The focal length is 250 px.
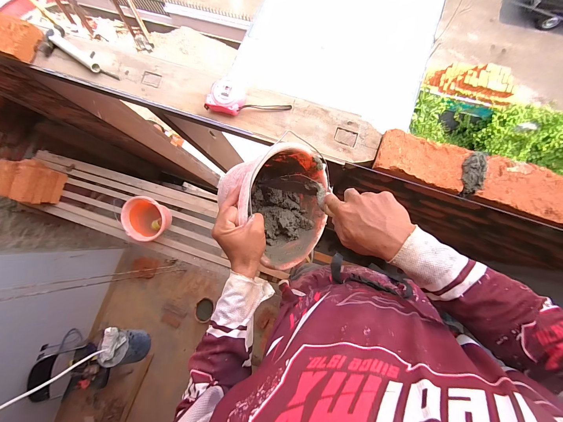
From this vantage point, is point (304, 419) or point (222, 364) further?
point (222, 364)

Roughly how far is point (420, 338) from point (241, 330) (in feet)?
0.793

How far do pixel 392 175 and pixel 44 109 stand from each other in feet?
7.258

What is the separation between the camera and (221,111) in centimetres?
64.5

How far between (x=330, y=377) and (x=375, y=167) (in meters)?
0.496

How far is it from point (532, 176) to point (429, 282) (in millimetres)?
457

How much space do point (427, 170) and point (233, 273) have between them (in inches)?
19.02

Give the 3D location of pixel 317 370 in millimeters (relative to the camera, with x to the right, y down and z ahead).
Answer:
(30, 134, 211)

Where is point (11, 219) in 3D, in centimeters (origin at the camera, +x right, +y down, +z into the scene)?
(-206.7, 6.2, 191.3)

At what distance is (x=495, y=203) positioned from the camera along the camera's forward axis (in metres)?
0.546

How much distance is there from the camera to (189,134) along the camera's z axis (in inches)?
38.49

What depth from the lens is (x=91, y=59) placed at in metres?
0.705

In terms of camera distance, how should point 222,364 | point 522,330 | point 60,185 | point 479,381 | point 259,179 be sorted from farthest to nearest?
point 60,185 → point 259,179 → point 222,364 → point 522,330 → point 479,381

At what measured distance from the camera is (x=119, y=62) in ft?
2.314

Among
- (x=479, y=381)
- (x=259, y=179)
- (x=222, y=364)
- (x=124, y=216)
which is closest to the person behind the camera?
(x=479, y=381)

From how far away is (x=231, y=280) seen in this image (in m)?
0.391

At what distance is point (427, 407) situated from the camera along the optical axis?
6.57 inches

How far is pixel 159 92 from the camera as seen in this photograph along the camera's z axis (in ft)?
2.237

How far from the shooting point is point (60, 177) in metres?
1.600

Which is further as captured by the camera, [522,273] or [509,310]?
[522,273]

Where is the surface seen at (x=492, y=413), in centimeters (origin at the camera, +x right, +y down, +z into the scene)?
(13.6, 13.1, 16.1)

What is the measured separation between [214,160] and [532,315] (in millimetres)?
1089
